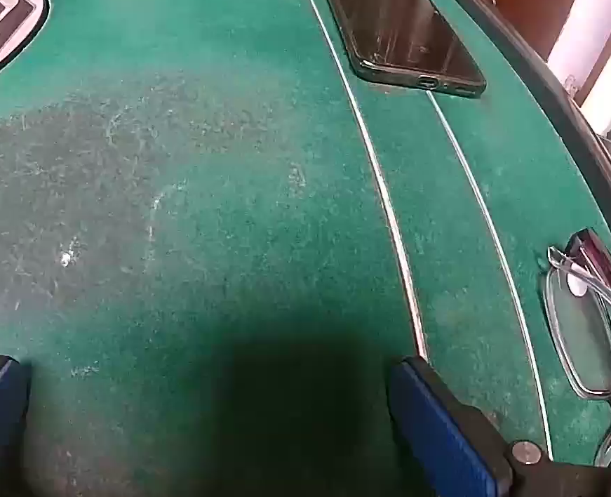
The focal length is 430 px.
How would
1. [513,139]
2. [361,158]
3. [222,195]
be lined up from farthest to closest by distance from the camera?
1. [513,139]
2. [361,158]
3. [222,195]

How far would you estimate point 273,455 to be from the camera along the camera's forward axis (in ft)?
0.345

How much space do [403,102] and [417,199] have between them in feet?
0.197

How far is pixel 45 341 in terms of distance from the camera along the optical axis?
10.7cm

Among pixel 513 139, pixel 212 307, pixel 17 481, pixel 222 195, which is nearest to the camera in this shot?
pixel 17 481

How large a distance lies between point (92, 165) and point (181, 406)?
95 millimetres

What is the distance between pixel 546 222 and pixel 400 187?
0.074 metres

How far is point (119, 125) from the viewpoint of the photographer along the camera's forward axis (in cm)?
15.7

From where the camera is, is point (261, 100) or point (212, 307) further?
point (261, 100)

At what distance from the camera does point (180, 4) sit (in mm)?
219

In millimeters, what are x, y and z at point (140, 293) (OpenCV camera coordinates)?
(-49, 14, 122)

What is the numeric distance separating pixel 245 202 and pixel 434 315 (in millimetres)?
75

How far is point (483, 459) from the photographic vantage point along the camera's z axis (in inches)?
2.83

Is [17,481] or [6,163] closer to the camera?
[17,481]

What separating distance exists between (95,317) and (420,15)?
9.78 inches

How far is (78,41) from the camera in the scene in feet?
0.612

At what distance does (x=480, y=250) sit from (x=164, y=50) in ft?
0.562

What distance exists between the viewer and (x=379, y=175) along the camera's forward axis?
0.546 ft

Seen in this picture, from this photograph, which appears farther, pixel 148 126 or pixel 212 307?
pixel 148 126

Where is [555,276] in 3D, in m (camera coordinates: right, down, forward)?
(0.103, 0.012, 0.154)

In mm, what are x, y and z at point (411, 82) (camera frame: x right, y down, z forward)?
(56, -81, 202)

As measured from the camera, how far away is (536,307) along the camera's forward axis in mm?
147

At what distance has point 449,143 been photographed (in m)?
0.187
